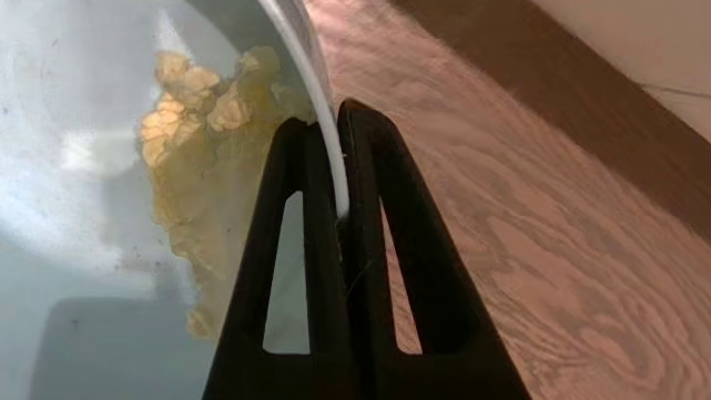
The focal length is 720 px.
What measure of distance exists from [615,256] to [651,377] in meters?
0.135

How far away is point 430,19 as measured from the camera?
623mm

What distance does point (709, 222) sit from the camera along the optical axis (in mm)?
740

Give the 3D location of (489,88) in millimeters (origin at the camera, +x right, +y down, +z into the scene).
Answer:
(118, -102, 652)

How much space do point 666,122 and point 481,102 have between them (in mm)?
185

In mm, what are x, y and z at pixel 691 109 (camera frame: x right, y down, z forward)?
(236, -66, 529)

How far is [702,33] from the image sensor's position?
388 mm

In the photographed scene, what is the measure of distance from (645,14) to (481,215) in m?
0.296

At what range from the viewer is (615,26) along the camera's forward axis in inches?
17.90

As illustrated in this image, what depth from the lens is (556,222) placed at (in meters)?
0.700

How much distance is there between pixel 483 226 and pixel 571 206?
89 mm

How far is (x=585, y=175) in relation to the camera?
0.697 meters

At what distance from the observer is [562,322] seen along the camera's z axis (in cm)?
72.9

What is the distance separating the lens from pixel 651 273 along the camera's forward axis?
29.02 inches

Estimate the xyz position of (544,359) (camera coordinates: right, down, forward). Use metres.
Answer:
(0.182, 0.156, 0.735)

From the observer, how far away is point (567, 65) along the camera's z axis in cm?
66.5
